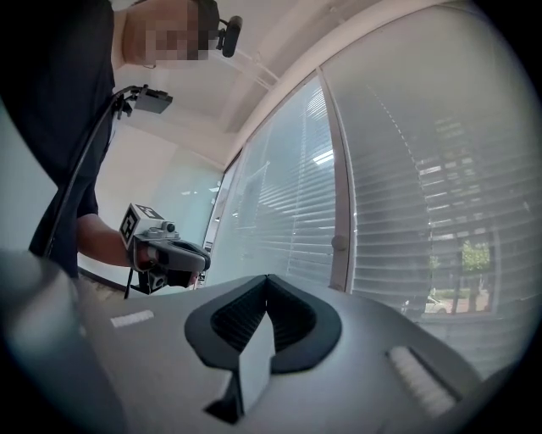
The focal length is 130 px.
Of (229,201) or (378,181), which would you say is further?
(229,201)

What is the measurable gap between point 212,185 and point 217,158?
513mm

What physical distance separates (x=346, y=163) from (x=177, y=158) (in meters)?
2.117

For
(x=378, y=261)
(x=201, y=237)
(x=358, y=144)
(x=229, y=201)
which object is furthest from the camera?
(x=201, y=237)

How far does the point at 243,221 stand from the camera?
2.401 feet

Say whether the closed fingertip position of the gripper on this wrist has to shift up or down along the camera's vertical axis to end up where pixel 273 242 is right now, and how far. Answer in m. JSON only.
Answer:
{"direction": "down", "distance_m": 0.062}

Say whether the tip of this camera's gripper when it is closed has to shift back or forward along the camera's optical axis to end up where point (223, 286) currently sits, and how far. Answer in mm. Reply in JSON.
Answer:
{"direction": "back", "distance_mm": 24}

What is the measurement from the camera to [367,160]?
23.4 cm

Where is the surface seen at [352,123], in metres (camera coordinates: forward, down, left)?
(0.292, -0.259, -0.250)

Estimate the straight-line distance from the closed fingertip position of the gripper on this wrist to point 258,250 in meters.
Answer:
0.433

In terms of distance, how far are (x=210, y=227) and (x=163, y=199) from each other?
76.1 cm

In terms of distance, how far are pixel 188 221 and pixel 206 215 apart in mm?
266

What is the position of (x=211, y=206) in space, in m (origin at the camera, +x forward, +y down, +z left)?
(1.828, -0.076, 0.847)

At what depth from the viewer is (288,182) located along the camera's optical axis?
1.660ft

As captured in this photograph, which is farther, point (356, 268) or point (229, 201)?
point (229, 201)

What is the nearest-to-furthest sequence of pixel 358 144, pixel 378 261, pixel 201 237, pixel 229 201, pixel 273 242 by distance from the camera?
pixel 378 261 < pixel 358 144 < pixel 273 242 < pixel 229 201 < pixel 201 237

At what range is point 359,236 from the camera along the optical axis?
207 millimetres

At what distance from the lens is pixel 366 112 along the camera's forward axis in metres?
0.256

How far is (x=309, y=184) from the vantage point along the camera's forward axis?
1.305ft

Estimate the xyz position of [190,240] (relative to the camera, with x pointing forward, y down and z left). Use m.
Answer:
(1.582, 0.396, 1.065)

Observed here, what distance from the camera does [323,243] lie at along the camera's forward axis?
28.5cm

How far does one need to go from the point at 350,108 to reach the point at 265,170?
502mm

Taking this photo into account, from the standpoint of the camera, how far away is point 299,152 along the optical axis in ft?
1.660

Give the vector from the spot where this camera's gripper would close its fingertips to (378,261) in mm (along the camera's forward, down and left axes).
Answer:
(57, 29, -188)

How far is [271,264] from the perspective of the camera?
0.429 meters

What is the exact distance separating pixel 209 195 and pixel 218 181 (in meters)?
0.277
